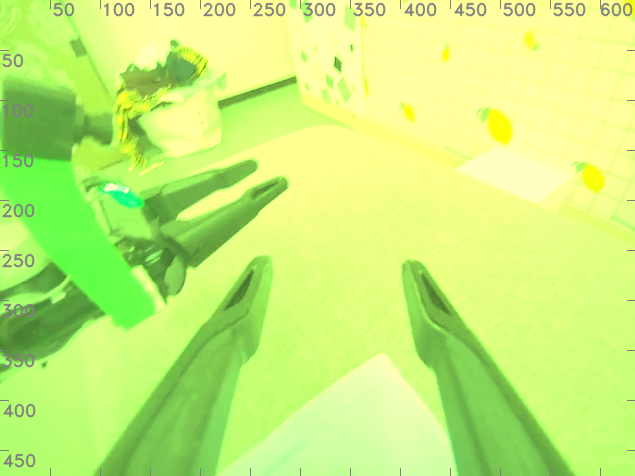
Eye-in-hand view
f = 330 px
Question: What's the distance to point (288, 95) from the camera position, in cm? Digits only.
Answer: 177.6

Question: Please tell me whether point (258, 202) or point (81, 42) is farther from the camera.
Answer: point (81, 42)

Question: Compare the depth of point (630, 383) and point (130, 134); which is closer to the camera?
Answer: point (630, 383)

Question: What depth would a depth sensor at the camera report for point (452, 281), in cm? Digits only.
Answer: 28.6

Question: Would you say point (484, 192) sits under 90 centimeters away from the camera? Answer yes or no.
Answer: yes

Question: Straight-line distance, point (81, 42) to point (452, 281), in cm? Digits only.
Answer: 153.8

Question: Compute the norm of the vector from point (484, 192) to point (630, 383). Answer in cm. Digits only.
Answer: 23.4

